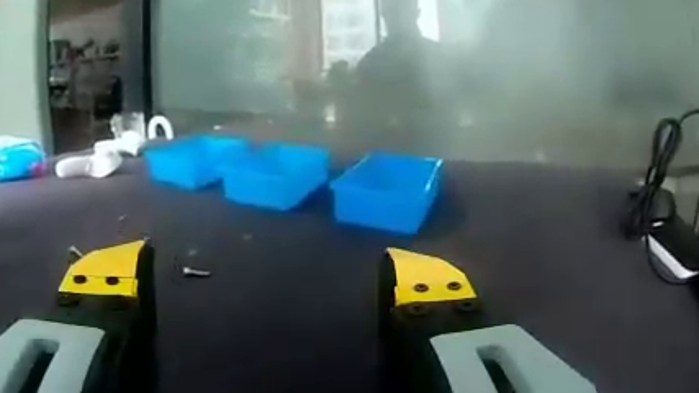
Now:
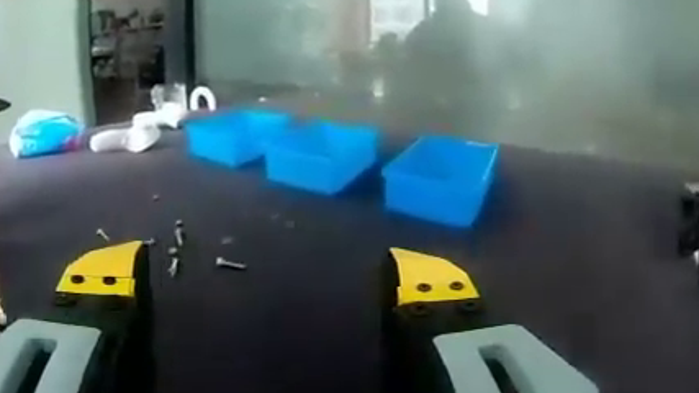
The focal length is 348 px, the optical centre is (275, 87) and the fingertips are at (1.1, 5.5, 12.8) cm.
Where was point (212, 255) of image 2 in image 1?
[180, 266]
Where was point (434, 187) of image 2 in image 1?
[380, 198]
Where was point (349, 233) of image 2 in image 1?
[305, 243]
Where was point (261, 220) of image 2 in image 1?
[222, 234]
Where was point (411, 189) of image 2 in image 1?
[359, 200]
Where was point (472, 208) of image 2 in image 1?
[417, 216]
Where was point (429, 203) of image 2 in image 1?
[376, 213]
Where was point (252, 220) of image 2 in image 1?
[215, 235]
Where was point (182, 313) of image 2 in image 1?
[173, 317]
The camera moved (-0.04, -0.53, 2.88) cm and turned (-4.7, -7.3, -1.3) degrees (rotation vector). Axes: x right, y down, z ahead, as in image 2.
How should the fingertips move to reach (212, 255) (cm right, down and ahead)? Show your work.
In image 1: (180, 266)
Lens distortion: too large to triangulate
Depth ≈ 29.6 cm
Right of the camera ≈ -5.8 cm
Down from the camera ≈ 15.7 cm
Offset = (right, down, depth) − fingertips = (-5.8, 15.7, 29.6) − (1.1, 5.5, 12.8) = (-6.9, 10.2, 16.8) cm
Between the fingers? no
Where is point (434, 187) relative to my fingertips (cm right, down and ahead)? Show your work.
In image 1: (380, 198)
Lens distortion: too large to triangulate
Depth ≈ 32.6 cm
Right of the camera ≈ 16.7 cm
Down from the camera ≈ 10.4 cm
Offset = (right, down, depth) − fingertips = (16.7, 10.4, 32.6) − (1.1, 5.5, 12.8) = (15.6, 4.9, 19.8) cm
Between the fingers? no
